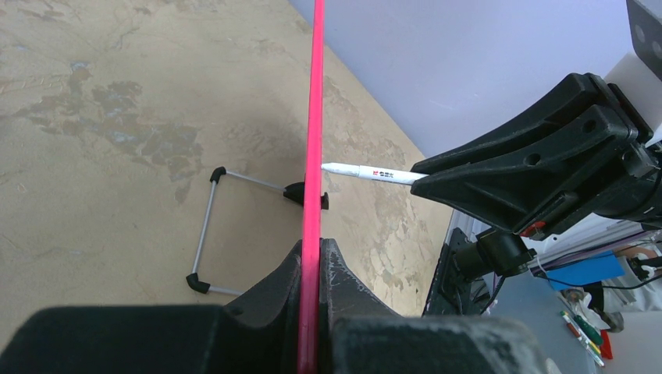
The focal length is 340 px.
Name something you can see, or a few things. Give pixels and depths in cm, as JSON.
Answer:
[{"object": "marker", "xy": [375, 172], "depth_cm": 24.6}]

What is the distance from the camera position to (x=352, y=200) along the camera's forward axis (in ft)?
1.877

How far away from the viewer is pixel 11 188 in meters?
0.285

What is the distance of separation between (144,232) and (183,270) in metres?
0.054

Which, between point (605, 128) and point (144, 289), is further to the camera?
point (144, 289)

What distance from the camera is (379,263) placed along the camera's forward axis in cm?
53.6

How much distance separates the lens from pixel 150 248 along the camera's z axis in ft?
1.085

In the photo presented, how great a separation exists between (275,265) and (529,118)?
0.313 m

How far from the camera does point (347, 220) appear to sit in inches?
21.25

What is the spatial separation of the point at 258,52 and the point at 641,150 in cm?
57.9

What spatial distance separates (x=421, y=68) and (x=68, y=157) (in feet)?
2.316

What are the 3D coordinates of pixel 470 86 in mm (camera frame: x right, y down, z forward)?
(308, -239, 765)

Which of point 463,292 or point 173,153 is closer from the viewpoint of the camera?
point 173,153

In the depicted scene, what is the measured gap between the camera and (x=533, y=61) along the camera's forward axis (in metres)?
0.691

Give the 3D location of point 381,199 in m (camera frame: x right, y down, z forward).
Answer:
(0.085, 0.018, 0.628)

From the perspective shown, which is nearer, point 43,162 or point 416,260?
point 43,162

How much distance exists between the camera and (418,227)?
2.163ft

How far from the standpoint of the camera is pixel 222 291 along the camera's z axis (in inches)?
13.92
